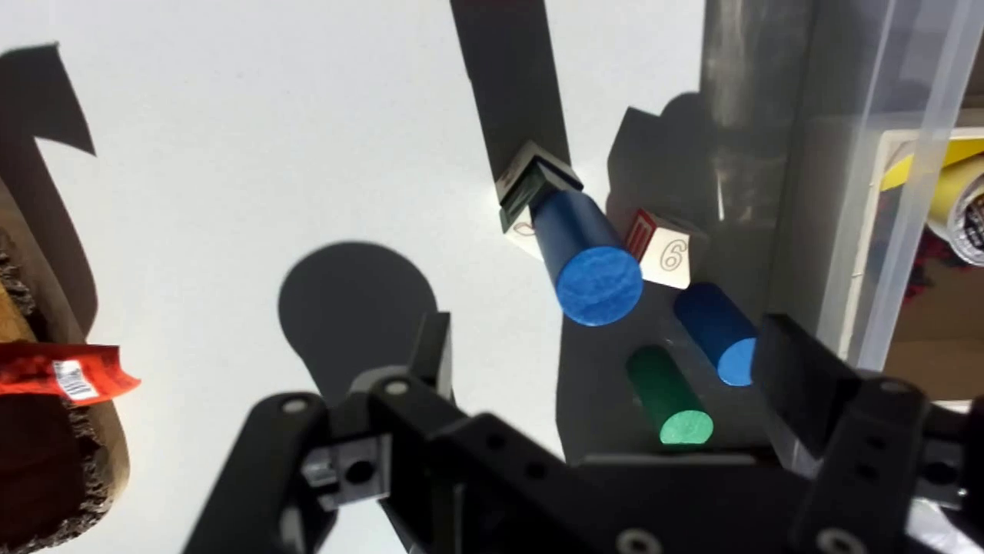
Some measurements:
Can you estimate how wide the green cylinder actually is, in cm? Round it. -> ~3 cm
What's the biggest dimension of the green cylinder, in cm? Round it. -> ~6 cm
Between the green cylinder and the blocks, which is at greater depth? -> the green cylinder
